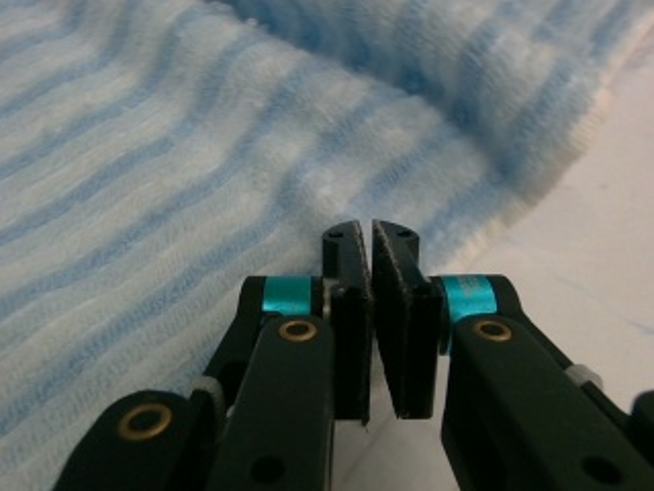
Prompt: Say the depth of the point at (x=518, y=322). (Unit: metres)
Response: 0.075

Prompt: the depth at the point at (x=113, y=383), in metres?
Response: 0.093

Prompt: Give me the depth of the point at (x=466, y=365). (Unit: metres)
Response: 0.064

